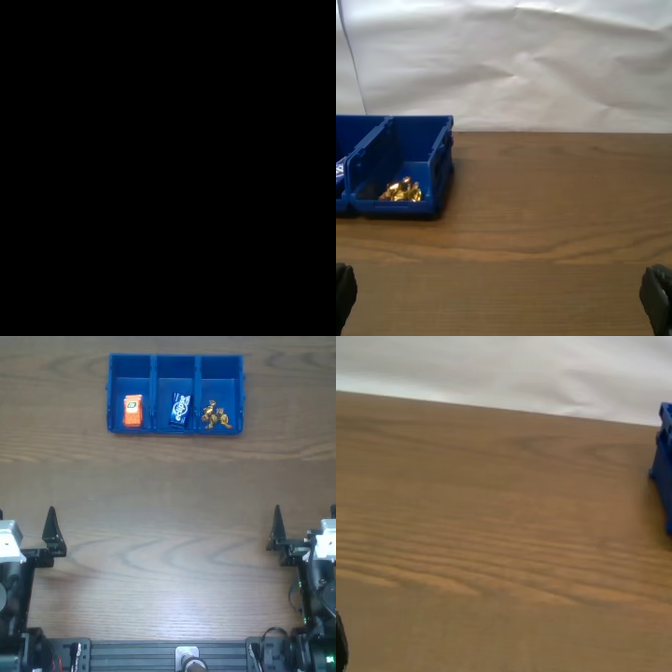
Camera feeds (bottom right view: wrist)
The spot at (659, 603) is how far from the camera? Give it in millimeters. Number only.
326
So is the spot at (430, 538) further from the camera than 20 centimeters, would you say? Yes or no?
Yes
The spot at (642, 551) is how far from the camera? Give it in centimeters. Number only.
37.5
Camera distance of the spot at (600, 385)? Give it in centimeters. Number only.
58.3
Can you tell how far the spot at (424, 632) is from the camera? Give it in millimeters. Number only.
298
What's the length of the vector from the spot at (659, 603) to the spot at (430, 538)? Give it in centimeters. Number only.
19.4
